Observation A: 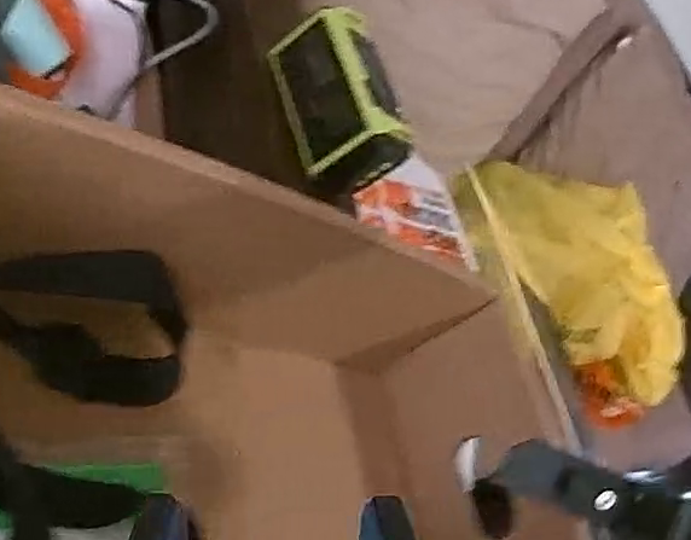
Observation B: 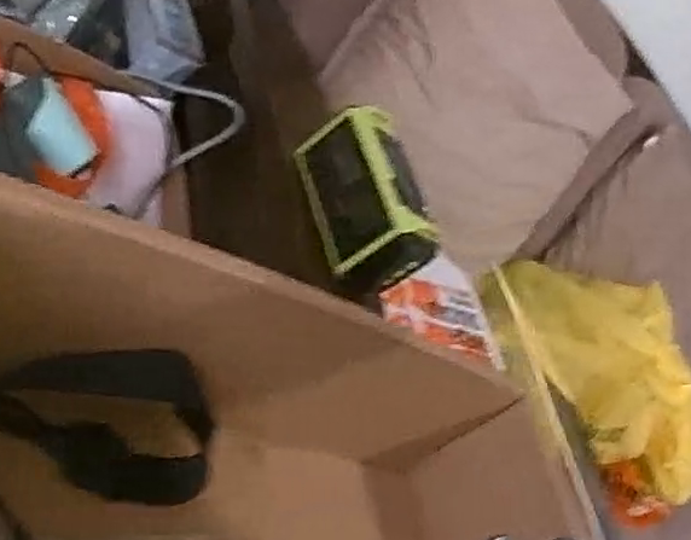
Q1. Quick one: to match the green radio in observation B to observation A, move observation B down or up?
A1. up

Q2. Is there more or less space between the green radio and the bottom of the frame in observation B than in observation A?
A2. less

